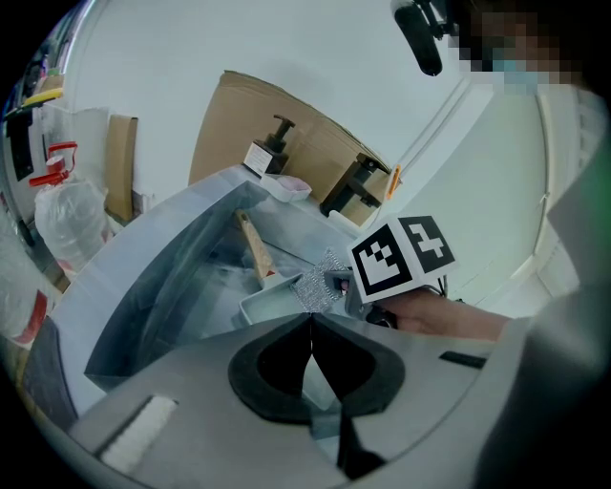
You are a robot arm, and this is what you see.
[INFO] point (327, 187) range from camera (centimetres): 41.0
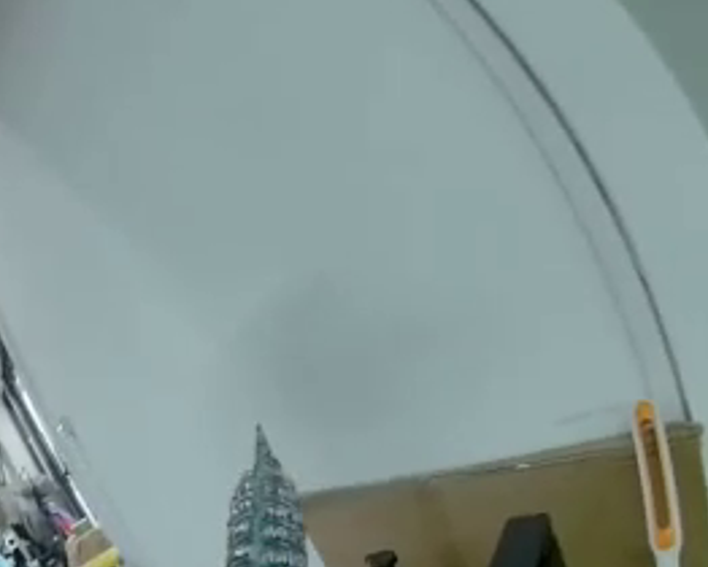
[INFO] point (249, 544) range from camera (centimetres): 8.0
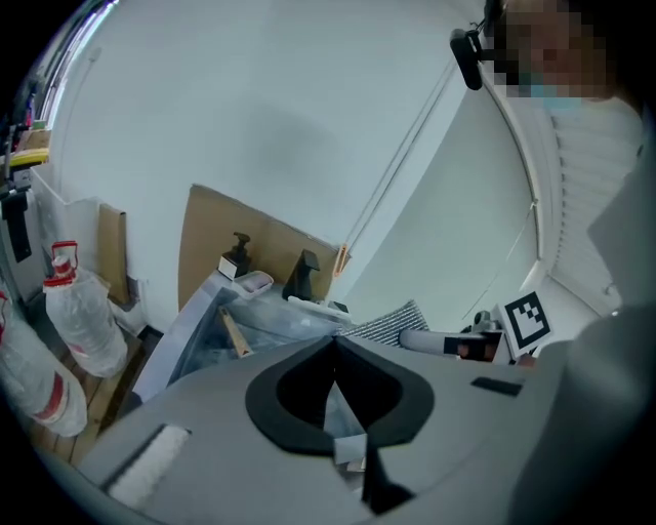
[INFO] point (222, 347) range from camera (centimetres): 35.4
